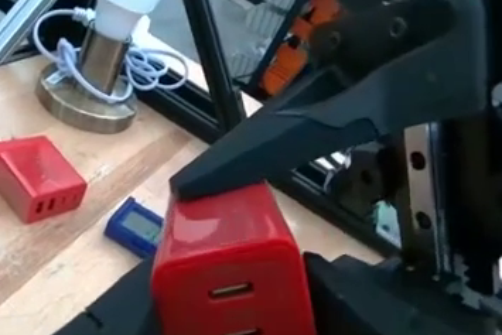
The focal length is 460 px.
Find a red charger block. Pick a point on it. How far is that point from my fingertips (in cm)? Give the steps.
Where the fingertips would meet: at (233, 274), depth ≈ 10.9 cm
Red charger block: at (31, 173), depth ≈ 30.2 cm
Forward = object depth - fingertip depth = 30.2 - 10.9 = 19.3 cm
Right of the fingertips ≈ -11.4 cm
Down from the fingertips ≈ -3.3 cm
Straight-line distance = √(forward² + right² + down²) = √(19.3² + (-11.4)² + (-3.3)²) = 22.7 cm
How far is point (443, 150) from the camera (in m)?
0.139
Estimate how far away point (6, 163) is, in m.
0.301
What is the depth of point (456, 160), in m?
0.139
